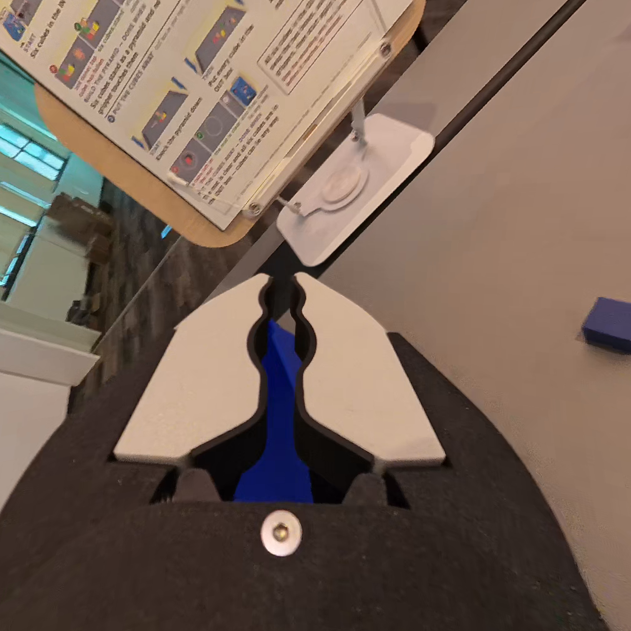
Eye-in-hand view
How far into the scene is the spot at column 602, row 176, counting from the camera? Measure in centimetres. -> 29.2 cm
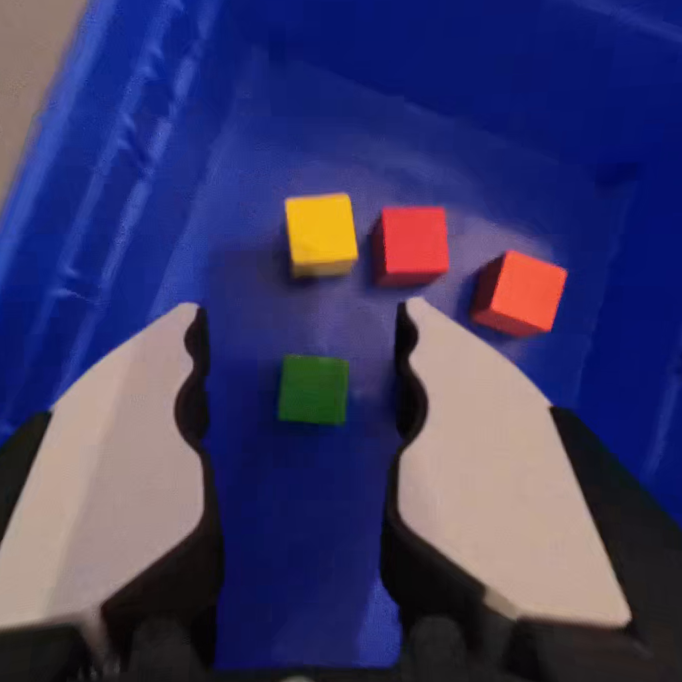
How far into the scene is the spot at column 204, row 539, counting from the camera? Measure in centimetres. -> 7.2 cm
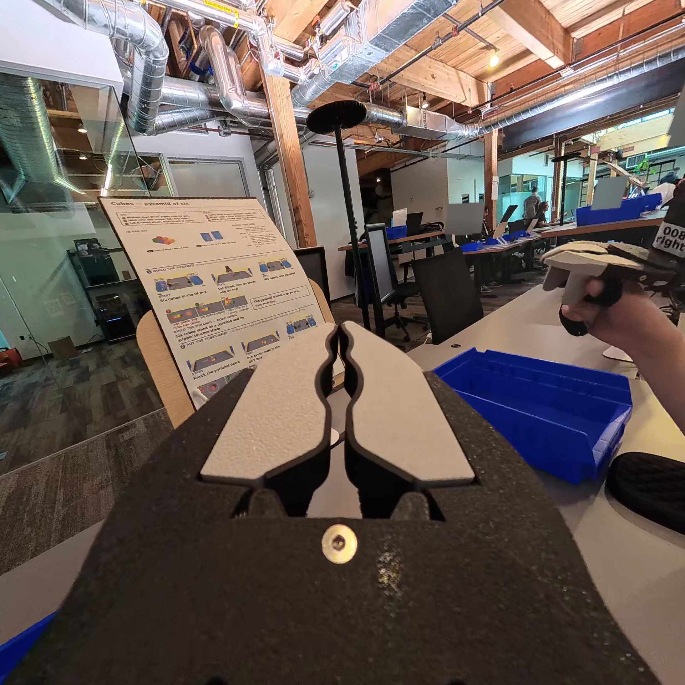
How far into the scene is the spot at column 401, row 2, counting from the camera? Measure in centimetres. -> 206.5 cm
